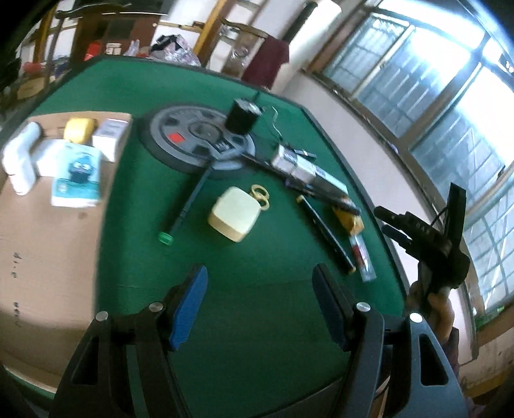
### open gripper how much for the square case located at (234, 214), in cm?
4.7 cm

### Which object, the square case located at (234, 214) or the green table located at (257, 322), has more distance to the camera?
The square case

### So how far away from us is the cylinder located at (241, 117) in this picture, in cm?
31.8 cm

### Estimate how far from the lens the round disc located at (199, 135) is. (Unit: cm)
29.0 cm

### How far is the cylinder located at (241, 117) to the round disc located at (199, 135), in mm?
84 mm

